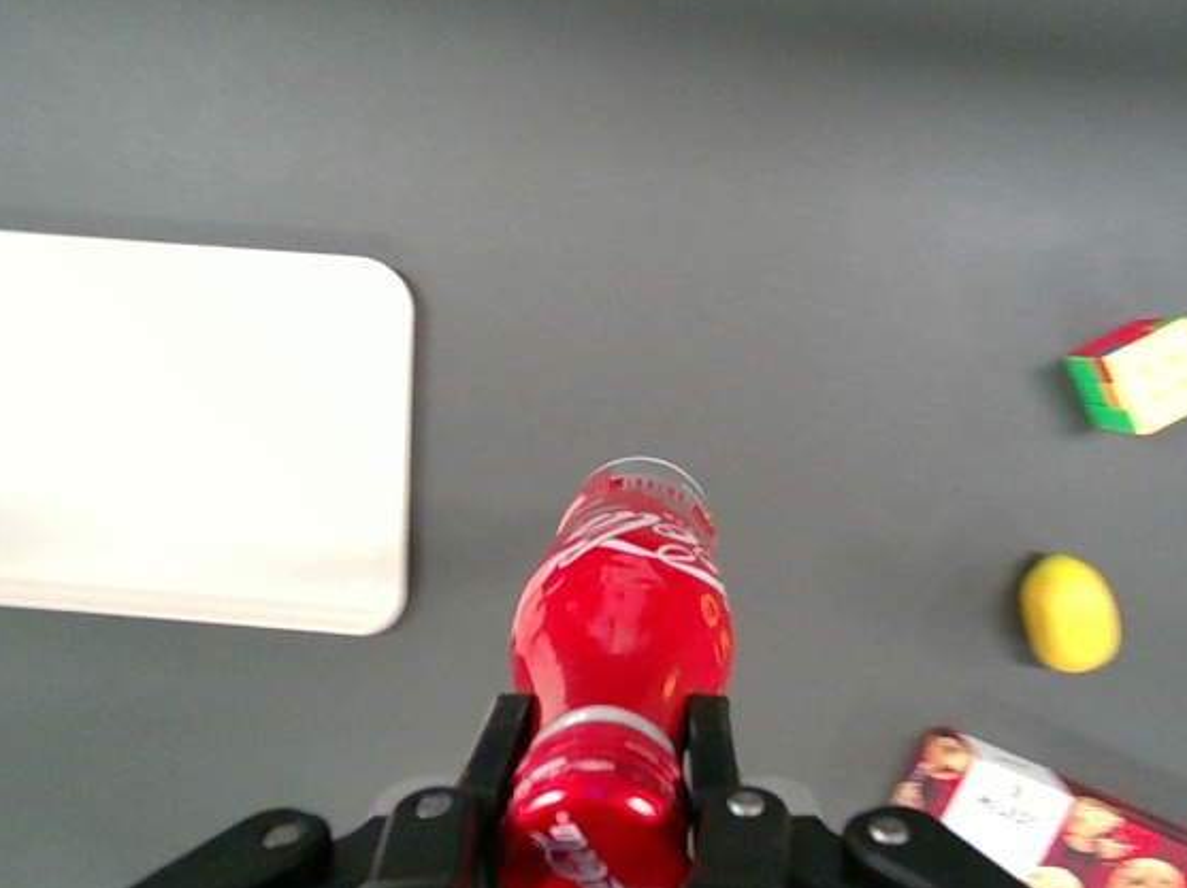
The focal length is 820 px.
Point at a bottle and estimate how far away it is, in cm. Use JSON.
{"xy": [625, 616], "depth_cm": 16.0}
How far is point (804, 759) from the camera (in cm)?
60.8
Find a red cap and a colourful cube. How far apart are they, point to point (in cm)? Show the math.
Red cap: at (595, 820), depth ≈ 11.0 cm
Colourful cube: at (1145, 373), depth ≈ 51.1 cm
Difference in the image plane ≈ 33.3 cm
Depth difference = 51.1 - 11.0 = 40.1 cm
Distance = sqrt(difference in the image plane^2 + depth difference^2) = sqrt(33.3^2 + 40.1^2) = 52.1 cm
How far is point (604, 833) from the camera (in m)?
0.110
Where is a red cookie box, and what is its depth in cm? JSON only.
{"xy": [1132, 874], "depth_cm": 57.3}
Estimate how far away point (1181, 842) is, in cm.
57.8
